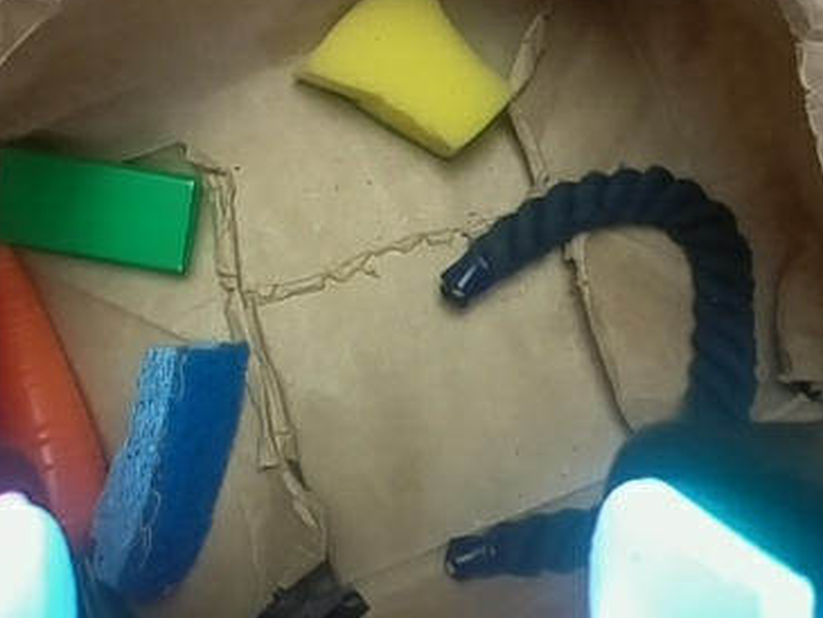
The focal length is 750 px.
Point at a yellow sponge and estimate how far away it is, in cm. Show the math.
Position in the image: (395, 53)
Edge pixels: (346, 14), (470, 139)
Size in pixels = √((470 - 346)² + (139 - 14)²) = 176 px
True size ≈ 5.3 cm
Distance = focal length × true size / size in pixels = 750 × 5.3 / 176 = 22.6 cm
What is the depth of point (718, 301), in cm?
22.4
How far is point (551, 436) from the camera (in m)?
0.23
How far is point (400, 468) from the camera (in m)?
0.23
